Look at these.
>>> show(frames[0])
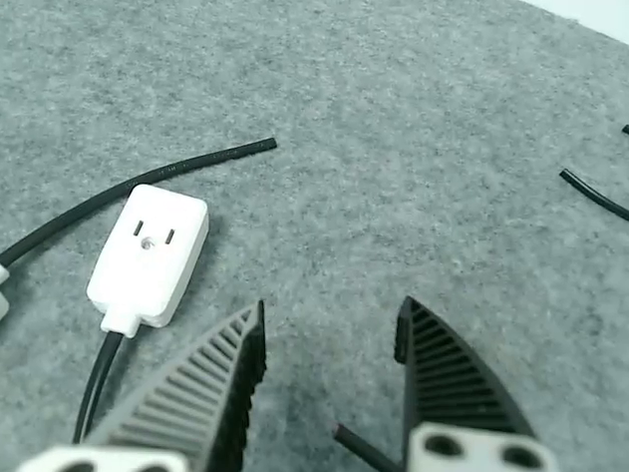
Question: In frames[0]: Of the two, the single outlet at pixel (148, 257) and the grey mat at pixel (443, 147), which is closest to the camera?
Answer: The single outlet.

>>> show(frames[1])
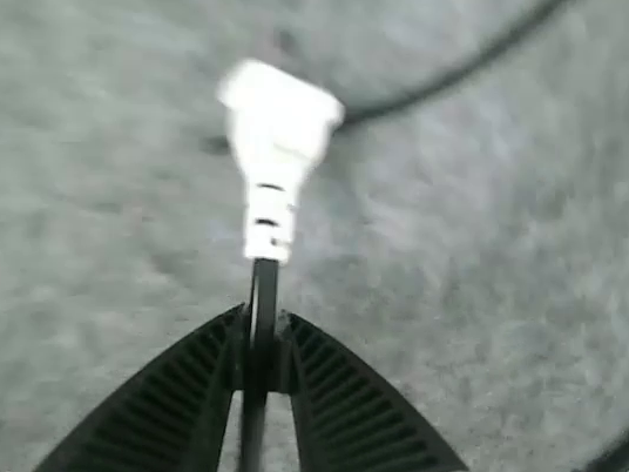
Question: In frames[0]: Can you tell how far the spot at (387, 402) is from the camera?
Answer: 16.7 cm.

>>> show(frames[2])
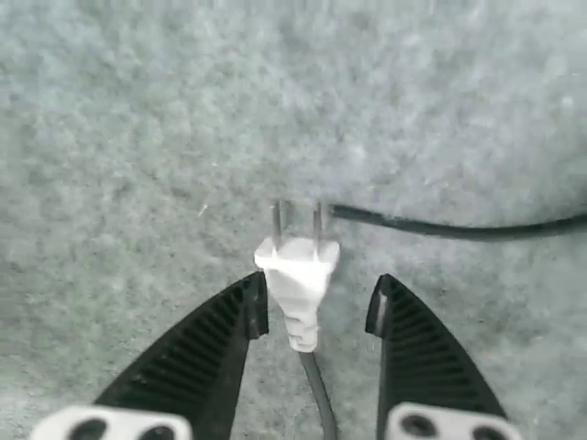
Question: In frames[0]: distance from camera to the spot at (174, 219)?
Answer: 16.7 cm.

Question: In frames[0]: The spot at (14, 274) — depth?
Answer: 16.6 cm.

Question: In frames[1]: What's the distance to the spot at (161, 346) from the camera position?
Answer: 15.6 cm.

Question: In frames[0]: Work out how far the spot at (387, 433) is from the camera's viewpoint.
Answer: 16.1 cm.

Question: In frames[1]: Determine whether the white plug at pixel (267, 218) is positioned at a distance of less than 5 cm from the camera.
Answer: Nope.

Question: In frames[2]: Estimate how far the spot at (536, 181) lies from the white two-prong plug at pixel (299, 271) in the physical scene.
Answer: 7.2 cm.

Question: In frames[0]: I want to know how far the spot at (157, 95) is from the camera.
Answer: 22.4 cm.

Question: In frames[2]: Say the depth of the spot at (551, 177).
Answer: 11.6 cm.

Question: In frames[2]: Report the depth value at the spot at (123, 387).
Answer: 8.0 cm.

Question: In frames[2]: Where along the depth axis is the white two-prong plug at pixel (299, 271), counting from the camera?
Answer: 12.1 cm.

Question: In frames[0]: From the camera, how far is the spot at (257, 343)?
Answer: 11.2 cm.

